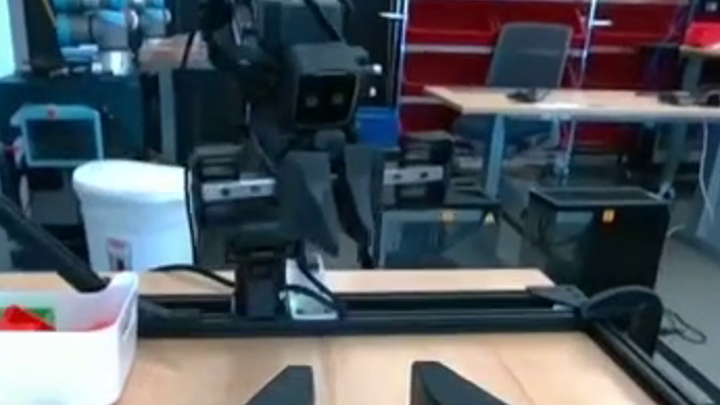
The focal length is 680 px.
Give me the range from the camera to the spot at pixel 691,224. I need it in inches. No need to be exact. 149
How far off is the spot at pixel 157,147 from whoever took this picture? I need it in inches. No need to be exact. 106
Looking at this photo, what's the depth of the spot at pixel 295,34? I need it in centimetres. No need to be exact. 48
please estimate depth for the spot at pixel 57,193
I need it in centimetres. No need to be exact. 256
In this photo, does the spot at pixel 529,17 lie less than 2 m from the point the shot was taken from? no
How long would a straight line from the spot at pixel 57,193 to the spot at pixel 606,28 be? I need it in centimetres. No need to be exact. 319
